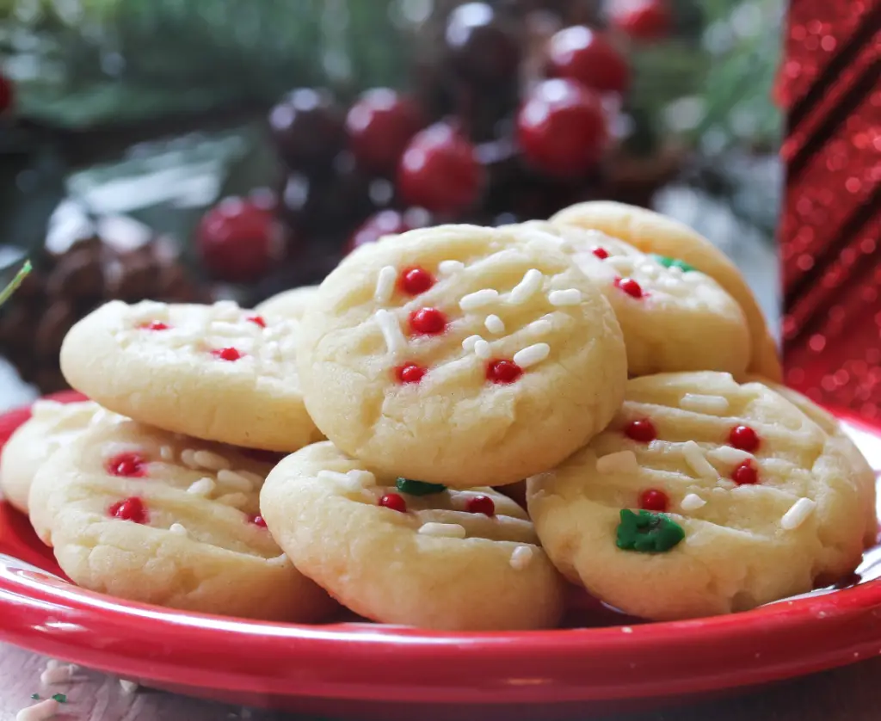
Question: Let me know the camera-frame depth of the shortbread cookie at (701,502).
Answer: 19.8 cm

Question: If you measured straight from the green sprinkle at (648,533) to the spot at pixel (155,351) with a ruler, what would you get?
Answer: 7.6 cm

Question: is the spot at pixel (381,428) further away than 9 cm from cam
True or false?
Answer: True

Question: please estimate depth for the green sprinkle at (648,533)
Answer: 19.3 cm

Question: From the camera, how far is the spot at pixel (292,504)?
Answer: 19.7 cm

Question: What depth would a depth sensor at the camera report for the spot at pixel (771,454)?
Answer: 20.8 cm

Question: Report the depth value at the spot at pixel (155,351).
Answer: 21.9 cm

